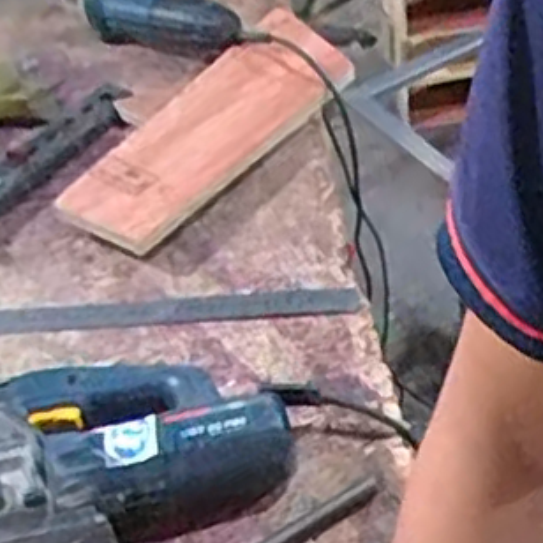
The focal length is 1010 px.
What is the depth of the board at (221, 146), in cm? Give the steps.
Endpoints: (91, 235), (322, 39)
Actual size ≈ 30.3 cm
Size in the image = √((322 - 91)² + (235 - 39)²) = 303 px
Distance = focal length · actual size / size in the image = 1010 · 30.3 / 303 = 101.0 cm
